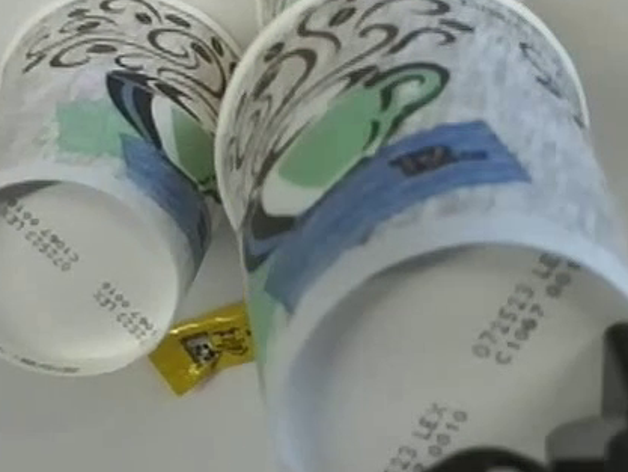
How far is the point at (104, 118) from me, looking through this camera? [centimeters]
30.6
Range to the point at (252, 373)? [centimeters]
44.8
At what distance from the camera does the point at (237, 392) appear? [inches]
17.8
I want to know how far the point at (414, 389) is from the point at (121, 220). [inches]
5.5
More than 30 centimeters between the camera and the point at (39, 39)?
Yes
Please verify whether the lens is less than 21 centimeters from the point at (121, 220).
No
